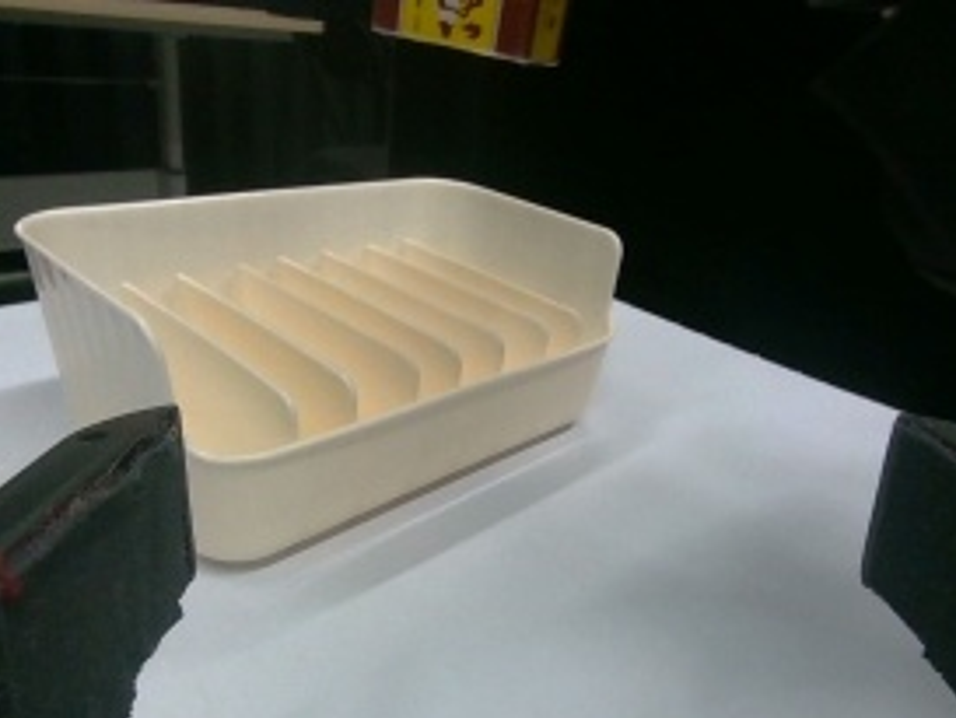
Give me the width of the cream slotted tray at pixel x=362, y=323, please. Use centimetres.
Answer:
22.5 centimetres
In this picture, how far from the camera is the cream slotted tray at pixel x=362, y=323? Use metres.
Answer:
0.323 metres
